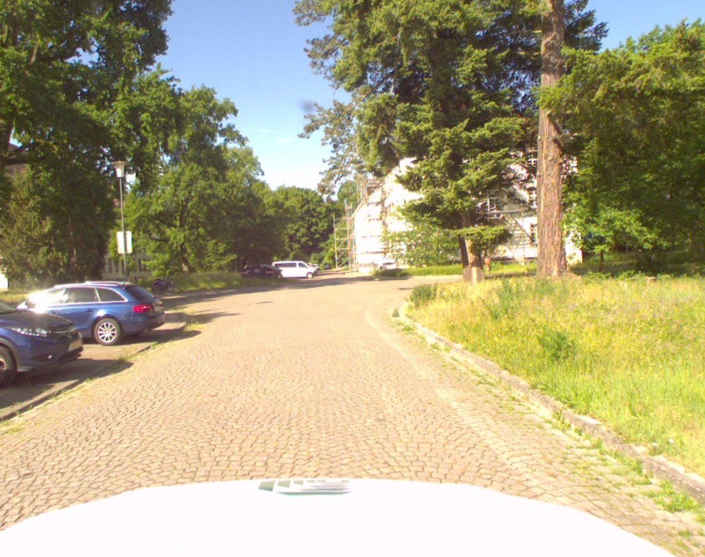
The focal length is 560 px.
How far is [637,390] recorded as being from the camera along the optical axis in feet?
18.3

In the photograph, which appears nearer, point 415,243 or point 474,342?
point 474,342

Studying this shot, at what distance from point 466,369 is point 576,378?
2321 mm

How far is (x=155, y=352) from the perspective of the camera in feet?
38.5

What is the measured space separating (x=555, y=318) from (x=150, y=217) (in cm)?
5738

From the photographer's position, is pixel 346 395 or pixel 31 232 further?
pixel 31 232

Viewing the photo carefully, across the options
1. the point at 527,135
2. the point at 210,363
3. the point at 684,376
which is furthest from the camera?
the point at 527,135

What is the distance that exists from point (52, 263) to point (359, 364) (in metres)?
42.3

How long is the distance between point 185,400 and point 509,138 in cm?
1723

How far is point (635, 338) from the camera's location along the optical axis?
7026 mm

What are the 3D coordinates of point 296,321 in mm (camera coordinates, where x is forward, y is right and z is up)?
(15973, -1654, -1185)

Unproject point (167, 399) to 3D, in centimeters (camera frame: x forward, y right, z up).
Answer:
(684, -232, -148)

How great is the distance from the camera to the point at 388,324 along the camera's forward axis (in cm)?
1455

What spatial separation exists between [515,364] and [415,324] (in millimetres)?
6249

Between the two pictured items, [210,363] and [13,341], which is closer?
[13,341]

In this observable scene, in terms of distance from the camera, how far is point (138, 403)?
22.4ft

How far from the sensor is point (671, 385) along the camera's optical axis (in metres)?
5.14

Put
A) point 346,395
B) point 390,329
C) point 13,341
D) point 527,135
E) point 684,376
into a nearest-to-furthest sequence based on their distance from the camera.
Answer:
point 684,376 < point 346,395 < point 13,341 < point 390,329 < point 527,135

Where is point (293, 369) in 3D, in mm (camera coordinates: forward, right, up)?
(8386, -919, -1338)

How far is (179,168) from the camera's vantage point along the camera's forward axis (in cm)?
5937

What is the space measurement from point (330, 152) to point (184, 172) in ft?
126

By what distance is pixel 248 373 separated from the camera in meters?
8.38

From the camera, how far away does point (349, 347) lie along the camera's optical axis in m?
10.5
